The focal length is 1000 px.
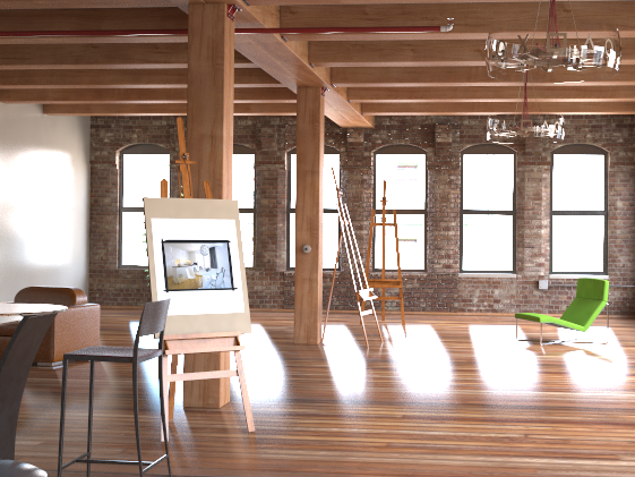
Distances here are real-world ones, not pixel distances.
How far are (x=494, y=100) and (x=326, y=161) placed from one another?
14.7 ft

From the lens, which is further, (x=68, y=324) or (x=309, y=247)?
(x=309, y=247)

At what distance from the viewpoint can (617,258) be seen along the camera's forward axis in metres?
16.1

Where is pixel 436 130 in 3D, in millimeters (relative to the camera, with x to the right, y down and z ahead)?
(1954, -1767, 16351)

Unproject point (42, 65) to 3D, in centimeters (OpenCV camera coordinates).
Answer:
(-298, -188, 1105)

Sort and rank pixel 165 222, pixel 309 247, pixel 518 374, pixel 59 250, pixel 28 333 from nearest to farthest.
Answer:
1. pixel 28 333
2. pixel 165 222
3. pixel 518 374
4. pixel 309 247
5. pixel 59 250

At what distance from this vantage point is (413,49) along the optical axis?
10345mm

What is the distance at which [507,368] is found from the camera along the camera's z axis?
9.94 meters

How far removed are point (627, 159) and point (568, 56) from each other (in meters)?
11.1

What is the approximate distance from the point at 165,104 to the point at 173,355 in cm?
882

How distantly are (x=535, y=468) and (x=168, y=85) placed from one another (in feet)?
26.4

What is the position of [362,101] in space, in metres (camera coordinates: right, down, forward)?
(0.62, -1.86, 13.57)

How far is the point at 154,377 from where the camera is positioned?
9.28 metres

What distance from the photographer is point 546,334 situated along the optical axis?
13.3m

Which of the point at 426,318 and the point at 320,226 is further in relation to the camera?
the point at 426,318

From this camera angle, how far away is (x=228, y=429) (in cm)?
686

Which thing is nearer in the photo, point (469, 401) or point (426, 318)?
point (469, 401)

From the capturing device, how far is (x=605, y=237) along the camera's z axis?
1626 cm

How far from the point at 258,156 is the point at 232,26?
9.18 meters

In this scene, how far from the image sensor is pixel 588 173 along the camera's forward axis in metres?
16.3

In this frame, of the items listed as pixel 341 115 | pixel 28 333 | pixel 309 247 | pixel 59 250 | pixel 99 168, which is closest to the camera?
pixel 28 333

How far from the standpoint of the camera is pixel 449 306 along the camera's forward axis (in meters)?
16.6

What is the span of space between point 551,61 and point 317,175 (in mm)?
6571
